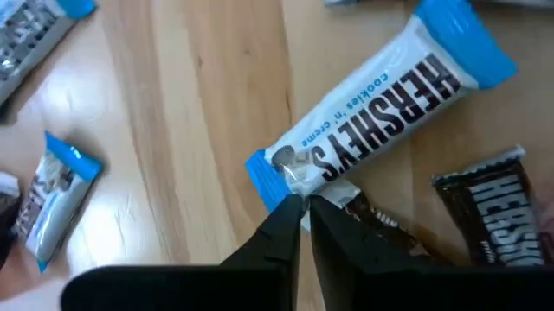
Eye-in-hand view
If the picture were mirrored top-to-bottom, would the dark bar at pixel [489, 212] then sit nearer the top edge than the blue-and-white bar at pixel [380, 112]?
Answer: yes
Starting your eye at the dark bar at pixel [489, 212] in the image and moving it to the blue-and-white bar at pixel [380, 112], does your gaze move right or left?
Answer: left
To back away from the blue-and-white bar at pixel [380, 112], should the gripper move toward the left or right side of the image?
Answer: left
